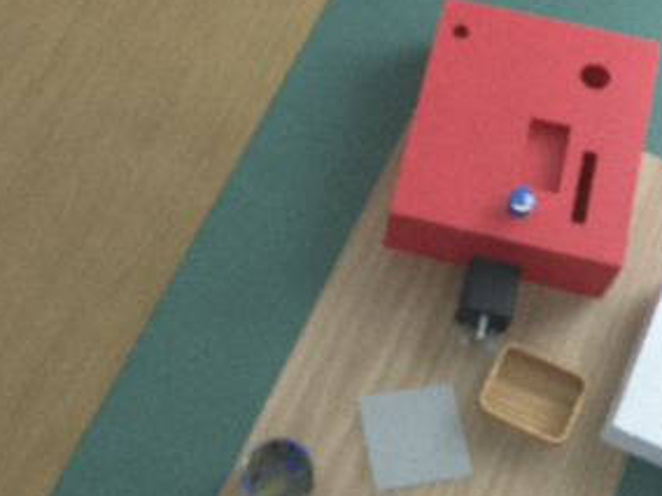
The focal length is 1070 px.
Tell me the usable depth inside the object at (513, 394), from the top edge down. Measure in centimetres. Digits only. 2
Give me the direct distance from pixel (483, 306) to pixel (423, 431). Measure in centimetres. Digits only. 11
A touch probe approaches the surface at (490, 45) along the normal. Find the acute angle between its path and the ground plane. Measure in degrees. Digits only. 90
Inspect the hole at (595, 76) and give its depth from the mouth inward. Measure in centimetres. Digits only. 3
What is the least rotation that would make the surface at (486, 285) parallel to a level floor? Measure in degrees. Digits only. 1
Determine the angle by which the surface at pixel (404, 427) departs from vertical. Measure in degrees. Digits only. 90
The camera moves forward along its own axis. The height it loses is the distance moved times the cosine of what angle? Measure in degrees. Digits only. 27
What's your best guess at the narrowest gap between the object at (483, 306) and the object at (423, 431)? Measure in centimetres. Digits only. 3
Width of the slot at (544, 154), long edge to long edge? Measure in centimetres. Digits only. 3
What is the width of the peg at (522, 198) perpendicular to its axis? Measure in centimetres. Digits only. 2
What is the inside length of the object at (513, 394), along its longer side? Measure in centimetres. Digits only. 6
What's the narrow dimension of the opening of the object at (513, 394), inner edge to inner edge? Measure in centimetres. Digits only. 5
